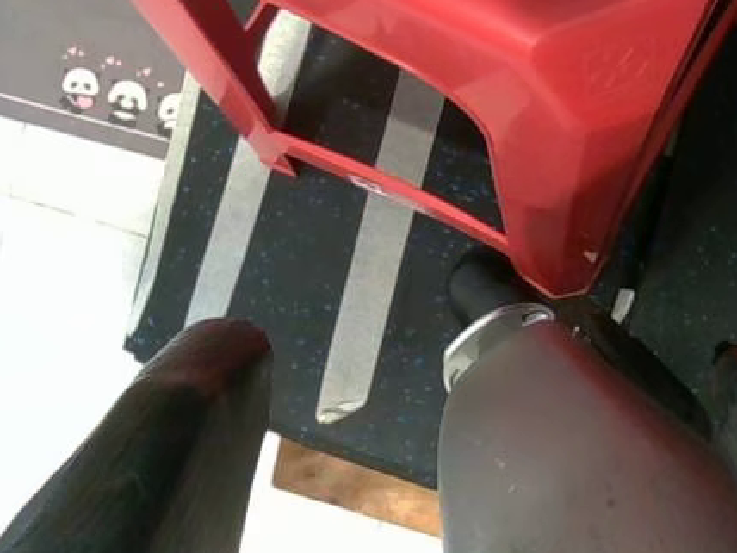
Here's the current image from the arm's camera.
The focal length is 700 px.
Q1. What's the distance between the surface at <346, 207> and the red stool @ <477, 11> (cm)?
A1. The distance of the surface at <346, 207> from the red stool @ <477, 11> is about 45.3 cm.

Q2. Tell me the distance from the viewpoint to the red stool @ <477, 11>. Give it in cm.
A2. From the viewpoint of this photo, the red stool @ <477, 11> is 20.7 cm away.

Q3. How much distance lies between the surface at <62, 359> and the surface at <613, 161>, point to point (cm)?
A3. Going straight from the surface at <62, 359> to the surface at <613, 161> covers 71.4 cm.

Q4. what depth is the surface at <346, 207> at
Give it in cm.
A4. The distance between the lens and the surface at <346, 207> is 65.6 cm.

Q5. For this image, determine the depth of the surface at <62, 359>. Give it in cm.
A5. In camera coordinates, the surface at <62, 359> has a depth of 82.4 cm.

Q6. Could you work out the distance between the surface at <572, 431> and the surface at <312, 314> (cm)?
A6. In the real scene, the surface at <572, 431> and the surface at <312, 314> are separated by 52.0 cm, point to point.

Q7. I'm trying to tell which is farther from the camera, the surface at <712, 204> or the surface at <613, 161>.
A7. Looking at the surface at <712, 204> and the surface at <613, 161>, the one further back is the surface at <712, 204>.

